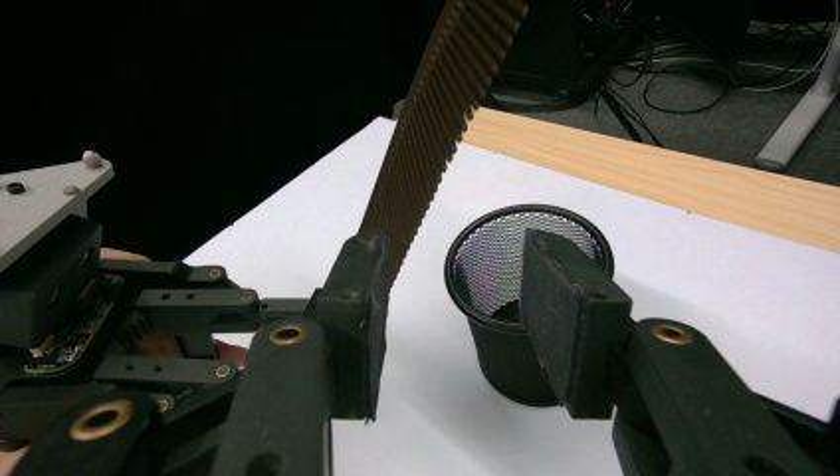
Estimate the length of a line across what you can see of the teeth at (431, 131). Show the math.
Physical size ≈ 2.0 cm
Edges: (401, 116), (456, 143)
Size in pixels = √((456 − 401)² + (143 − 116)²) = 61 px
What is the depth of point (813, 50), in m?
1.47
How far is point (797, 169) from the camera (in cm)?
115.8
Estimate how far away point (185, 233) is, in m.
1.16
